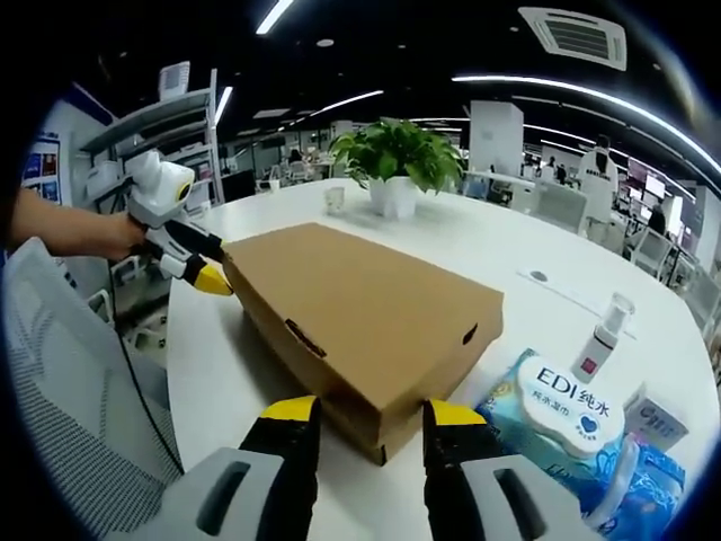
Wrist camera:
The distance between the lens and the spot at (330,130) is 544 cm.
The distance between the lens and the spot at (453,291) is 17 cm.
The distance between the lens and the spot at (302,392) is 21 cm.
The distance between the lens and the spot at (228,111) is 352 cm.
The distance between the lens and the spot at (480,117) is 388 cm.
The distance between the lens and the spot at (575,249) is 53 cm.
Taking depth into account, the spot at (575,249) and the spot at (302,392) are 80 cm apart.
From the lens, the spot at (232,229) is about 70 cm away.
